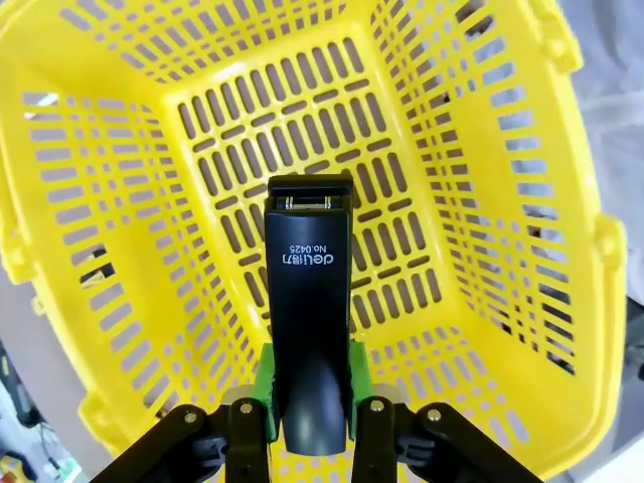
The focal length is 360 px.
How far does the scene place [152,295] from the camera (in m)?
0.210

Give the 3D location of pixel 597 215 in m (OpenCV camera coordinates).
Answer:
(0.118, -0.014, 0.125)

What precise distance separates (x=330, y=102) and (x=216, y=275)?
173 millimetres

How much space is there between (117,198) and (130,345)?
91 millimetres

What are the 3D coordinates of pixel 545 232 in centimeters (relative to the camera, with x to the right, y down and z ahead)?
(11.3, -0.8, 16.2)

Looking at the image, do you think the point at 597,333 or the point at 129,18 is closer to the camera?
the point at 597,333

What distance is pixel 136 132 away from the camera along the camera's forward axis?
24.0cm

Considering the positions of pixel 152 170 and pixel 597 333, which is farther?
pixel 152 170

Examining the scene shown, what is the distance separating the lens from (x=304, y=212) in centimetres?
10.4

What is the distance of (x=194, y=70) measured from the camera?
0.861 ft

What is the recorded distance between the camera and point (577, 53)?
10.2cm

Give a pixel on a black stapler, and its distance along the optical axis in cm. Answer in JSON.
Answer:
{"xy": [310, 292], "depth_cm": 10.9}

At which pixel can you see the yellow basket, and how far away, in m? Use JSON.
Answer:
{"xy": [101, 201], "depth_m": 0.187}

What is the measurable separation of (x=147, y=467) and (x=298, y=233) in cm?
7.6

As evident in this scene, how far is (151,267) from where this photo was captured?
0.218 meters

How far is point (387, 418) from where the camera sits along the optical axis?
93 millimetres

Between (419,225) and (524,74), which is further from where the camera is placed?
(419,225)

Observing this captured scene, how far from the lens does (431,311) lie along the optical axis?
12.72 inches

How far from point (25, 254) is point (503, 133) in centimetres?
23.9
